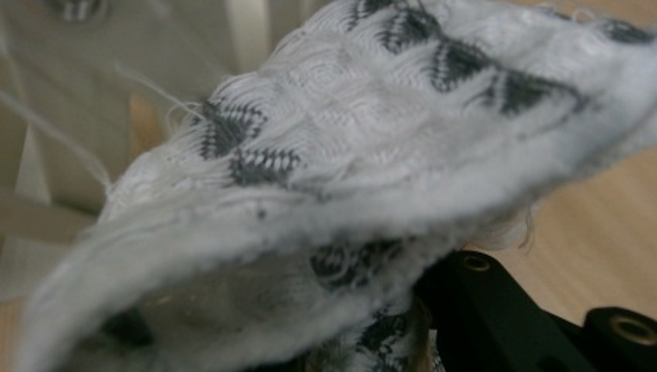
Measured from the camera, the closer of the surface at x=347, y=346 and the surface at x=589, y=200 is the surface at x=347, y=346.
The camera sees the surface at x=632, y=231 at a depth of 5.1 inches.
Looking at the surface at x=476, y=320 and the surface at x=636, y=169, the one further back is the surface at x=636, y=169.
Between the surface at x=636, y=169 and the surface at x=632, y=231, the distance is 1.3 inches.
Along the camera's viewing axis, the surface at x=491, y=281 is 2.6 inches out.
